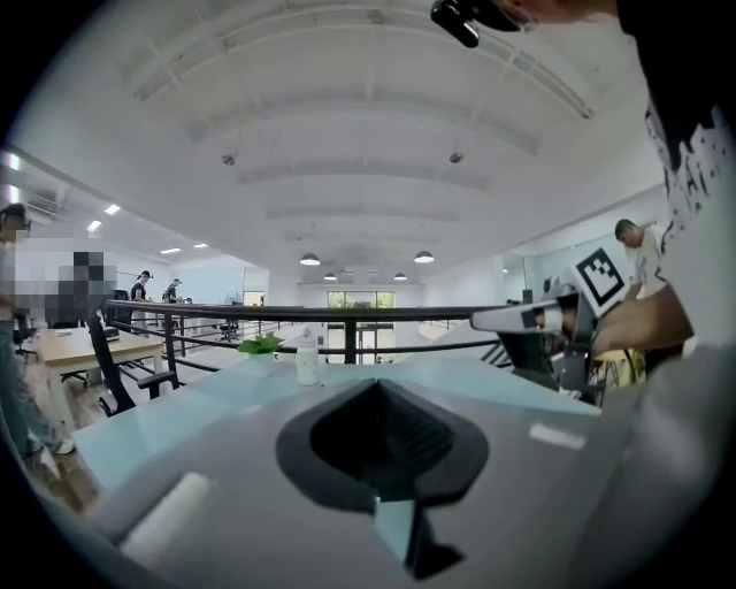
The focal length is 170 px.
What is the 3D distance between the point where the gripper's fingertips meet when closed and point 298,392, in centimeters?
53.2

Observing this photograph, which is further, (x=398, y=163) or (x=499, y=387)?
(x=398, y=163)

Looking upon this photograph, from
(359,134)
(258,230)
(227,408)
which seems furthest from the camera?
(258,230)

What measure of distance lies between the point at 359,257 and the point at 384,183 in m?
3.34

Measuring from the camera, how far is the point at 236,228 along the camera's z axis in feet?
10.59

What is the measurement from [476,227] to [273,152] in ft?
16.91

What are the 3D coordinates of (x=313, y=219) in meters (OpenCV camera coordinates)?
(-1.685, -2.163, 4.596)

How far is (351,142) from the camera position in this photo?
2.38 meters

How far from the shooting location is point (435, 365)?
2.581ft

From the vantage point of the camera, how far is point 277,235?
503.5 centimetres

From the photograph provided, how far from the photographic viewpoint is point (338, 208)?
14.471ft

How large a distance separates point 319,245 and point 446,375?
6.13 metres

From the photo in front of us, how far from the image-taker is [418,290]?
22.838ft

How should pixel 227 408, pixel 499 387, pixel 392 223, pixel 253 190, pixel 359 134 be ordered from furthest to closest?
pixel 392 223 > pixel 253 190 > pixel 359 134 > pixel 499 387 > pixel 227 408

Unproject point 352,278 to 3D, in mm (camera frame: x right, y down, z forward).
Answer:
(-807, -637, 7016)

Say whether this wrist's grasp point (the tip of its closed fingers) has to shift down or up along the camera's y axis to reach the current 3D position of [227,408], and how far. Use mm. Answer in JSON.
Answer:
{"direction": "down", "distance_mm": 260}

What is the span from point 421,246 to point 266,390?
639.9 cm

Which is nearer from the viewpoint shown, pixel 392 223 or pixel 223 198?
pixel 223 198

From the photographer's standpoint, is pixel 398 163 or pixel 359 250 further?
pixel 359 250

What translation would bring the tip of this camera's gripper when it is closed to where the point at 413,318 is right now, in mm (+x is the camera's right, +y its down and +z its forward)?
(220, 78, 833)

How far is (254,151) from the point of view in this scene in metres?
2.20

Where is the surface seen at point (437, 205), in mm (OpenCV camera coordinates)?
(1727, -2366, 4141)

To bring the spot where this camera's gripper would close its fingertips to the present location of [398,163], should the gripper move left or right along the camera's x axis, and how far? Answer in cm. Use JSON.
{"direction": "right", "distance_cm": 50.7}

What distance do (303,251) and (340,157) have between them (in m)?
4.11

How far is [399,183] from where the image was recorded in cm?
344.4

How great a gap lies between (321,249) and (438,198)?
4318 millimetres

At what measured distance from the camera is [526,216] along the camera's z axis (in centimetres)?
275.8
